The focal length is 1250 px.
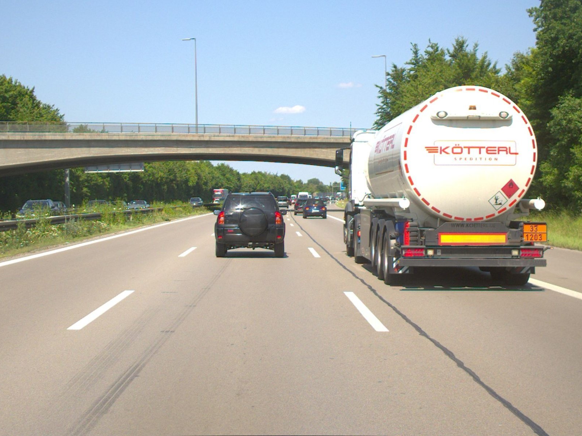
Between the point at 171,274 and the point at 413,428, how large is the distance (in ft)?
52.0

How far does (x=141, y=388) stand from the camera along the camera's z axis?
9768 millimetres

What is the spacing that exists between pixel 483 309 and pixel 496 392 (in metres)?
7.62

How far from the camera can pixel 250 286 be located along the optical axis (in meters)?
20.8

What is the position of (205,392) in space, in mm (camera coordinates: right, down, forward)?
(-659, 1338, 9584)

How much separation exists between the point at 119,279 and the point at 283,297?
4.73m

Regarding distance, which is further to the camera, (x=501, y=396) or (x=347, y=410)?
(x=501, y=396)

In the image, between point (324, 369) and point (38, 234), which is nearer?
point (324, 369)

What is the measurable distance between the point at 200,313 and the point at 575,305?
5523mm

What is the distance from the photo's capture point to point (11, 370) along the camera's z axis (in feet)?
35.3

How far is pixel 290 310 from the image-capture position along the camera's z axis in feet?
54.6

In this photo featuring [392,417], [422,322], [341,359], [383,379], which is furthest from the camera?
[422,322]

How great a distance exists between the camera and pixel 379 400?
9.29 m

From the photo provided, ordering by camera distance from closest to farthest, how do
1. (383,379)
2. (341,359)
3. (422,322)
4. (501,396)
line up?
(501,396) → (383,379) → (341,359) → (422,322)

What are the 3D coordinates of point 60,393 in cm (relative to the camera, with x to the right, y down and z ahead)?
(-177, 134, 955)

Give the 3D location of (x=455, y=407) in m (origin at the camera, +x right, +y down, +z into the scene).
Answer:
(1.19, 1.37, 9.07)

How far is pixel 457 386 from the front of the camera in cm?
1015

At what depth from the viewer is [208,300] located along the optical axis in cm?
1817

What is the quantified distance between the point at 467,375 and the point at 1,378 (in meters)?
3.97

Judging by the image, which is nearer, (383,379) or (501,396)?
(501,396)

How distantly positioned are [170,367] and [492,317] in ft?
20.2

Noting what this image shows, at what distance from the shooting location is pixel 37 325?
568 inches

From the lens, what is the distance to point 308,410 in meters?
8.81
